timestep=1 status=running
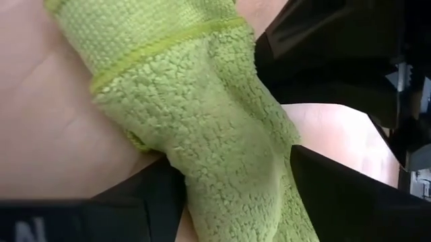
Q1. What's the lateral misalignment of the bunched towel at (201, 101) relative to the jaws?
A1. 1.6 centimeters to the left

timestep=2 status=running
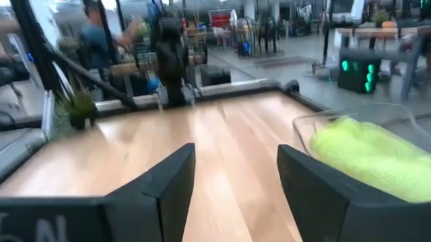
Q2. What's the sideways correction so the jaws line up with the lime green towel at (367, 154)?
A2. 14.1 centimeters to the right

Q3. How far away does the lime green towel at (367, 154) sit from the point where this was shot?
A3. 21.9 centimeters

